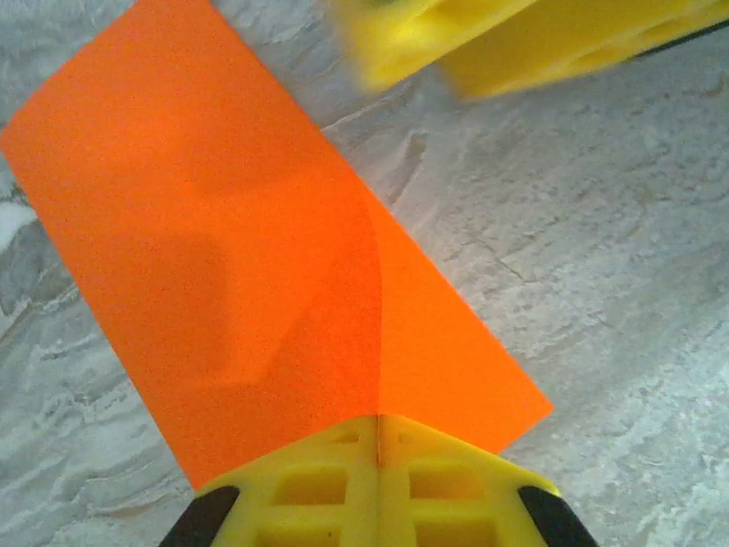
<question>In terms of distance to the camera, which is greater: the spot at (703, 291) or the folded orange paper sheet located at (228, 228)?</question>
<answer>The folded orange paper sheet located at (228, 228)</answer>
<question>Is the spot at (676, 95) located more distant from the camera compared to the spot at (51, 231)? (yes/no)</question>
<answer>No</answer>
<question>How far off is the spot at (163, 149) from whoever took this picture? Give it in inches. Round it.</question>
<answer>6 inches</answer>
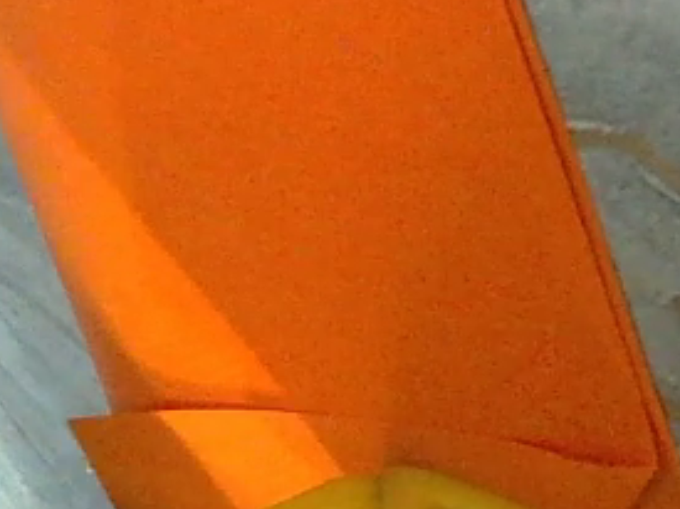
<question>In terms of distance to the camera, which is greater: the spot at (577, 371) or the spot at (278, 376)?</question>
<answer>The spot at (278, 376)</answer>
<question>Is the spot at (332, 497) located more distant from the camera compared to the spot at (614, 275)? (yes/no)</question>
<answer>Yes</answer>
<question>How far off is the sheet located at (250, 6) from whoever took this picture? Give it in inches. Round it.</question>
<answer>3 inches</answer>
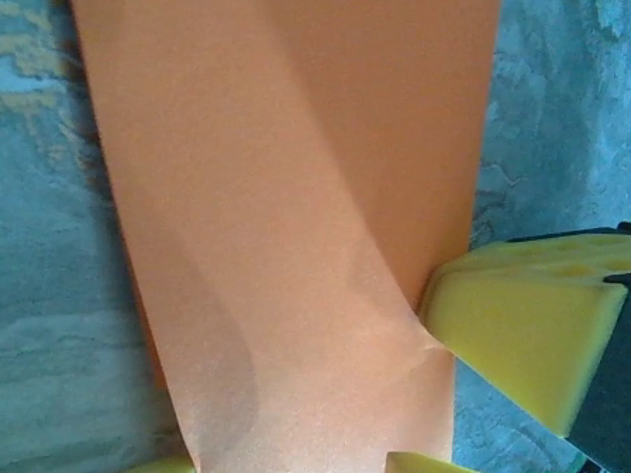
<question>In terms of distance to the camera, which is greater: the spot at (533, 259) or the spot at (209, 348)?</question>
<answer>The spot at (533, 259)</answer>
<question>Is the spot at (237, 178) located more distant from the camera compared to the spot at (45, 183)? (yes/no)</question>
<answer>Yes</answer>
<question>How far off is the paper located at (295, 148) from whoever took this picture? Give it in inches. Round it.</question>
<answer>4 inches</answer>
